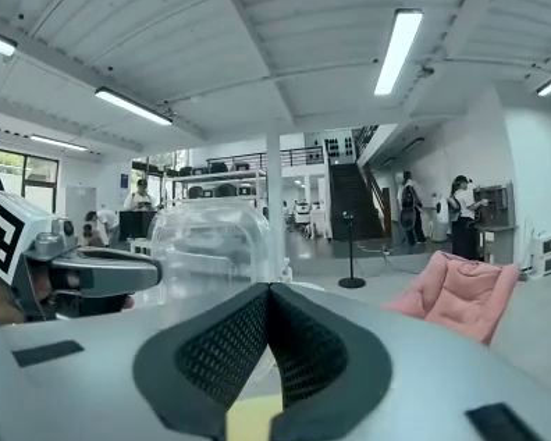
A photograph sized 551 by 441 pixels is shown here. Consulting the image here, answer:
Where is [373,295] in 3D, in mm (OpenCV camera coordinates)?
(1292, 1030, 2675)

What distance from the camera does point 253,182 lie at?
362.4 centimetres

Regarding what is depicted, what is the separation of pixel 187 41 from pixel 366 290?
377.5cm

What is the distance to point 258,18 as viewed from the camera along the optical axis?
133.4 cm

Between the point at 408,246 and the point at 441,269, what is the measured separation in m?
3.019

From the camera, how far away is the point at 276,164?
3.770 meters

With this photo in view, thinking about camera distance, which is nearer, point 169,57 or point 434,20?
point 434,20

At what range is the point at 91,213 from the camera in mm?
3902

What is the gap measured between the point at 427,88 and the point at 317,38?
1791mm

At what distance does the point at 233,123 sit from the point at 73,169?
14.264 feet

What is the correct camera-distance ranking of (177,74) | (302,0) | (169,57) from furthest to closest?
(177,74)
(169,57)
(302,0)

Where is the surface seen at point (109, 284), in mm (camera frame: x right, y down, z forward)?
(-152, 65, 165)

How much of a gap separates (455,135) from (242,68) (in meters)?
4.007

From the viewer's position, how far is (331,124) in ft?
11.373

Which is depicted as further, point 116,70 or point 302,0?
point 116,70

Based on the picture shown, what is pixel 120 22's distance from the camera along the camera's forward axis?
1093 mm

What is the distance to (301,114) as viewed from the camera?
3.525m

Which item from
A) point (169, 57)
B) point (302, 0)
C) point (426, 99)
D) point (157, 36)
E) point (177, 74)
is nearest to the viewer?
point (302, 0)

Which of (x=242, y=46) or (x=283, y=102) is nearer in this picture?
(x=242, y=46)

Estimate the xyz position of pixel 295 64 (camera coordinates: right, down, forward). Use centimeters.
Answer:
(25.5, -183.2, 206.1)

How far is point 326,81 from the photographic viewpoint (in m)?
2.429

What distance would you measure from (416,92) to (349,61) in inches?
51.69

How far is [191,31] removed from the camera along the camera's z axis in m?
1.397
